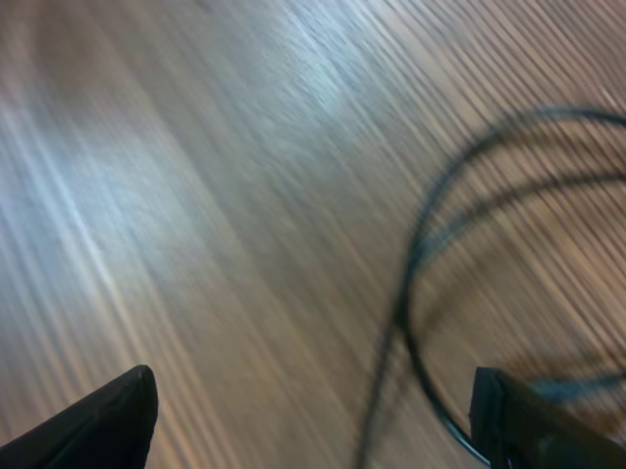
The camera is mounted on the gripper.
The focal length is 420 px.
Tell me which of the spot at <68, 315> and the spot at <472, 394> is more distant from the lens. The spot at <68, 315> is the farther one.
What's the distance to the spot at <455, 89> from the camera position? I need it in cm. 14.7cm.
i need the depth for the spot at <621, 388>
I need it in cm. That's 13.0cm.
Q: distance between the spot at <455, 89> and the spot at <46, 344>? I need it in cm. Just about 19.3cm.
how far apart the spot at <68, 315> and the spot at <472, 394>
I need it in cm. About 16.1cm.
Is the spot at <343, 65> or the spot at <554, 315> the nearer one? The spot at <554, 315> is closest.
